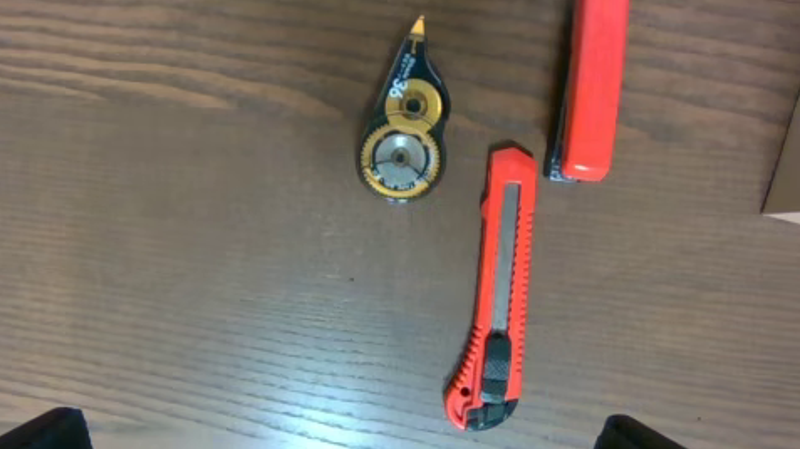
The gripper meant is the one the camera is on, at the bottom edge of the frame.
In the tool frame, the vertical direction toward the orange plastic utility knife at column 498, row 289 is down.
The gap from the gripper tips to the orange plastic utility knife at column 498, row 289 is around 21 cm.
